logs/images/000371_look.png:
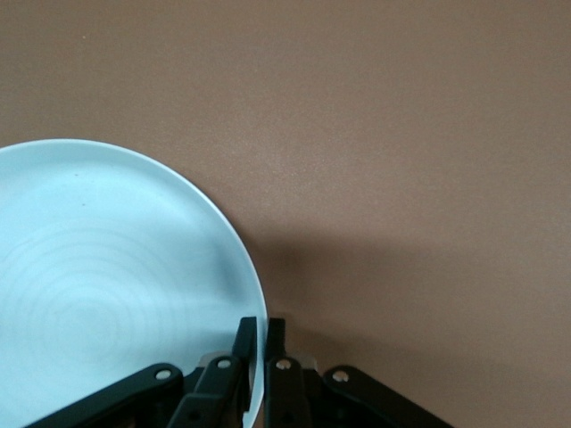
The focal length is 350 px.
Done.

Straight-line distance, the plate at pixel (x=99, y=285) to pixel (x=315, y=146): 12.9 cm.
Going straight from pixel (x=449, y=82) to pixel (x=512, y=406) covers 16.9 cm.
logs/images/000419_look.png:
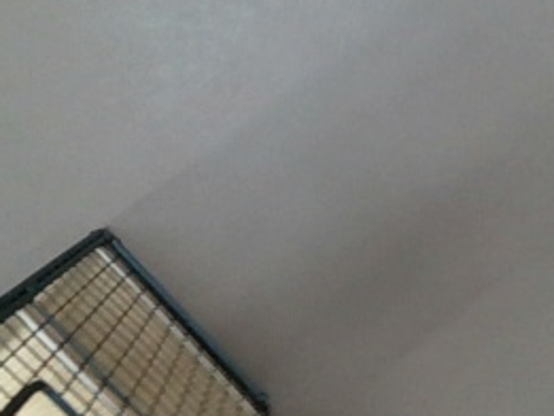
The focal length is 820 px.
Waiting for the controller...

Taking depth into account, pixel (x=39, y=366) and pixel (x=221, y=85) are 21.7 cm apart.
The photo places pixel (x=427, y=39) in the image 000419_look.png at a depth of 49.1 cm.
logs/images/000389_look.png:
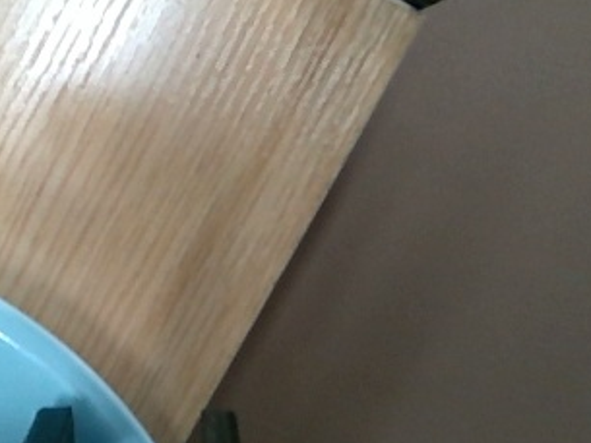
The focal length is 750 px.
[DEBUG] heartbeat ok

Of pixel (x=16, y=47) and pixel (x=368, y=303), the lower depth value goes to pixel (x=16, y=47).
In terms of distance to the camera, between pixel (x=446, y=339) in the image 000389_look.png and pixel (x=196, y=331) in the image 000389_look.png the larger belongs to pixel (x=446, y=339) in the image 000389_look.png.
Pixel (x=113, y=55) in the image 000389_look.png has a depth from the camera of 15.6 cm.
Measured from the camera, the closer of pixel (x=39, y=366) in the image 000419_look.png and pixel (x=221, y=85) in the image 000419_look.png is pixel (x=39, y=366) in the image 000419_look.png.
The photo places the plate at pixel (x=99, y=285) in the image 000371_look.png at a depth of 17.2 cm.
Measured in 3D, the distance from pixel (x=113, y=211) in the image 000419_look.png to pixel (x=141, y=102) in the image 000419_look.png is 7.0 cm.
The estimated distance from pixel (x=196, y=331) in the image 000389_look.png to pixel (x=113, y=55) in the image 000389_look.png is 6.4 cm.
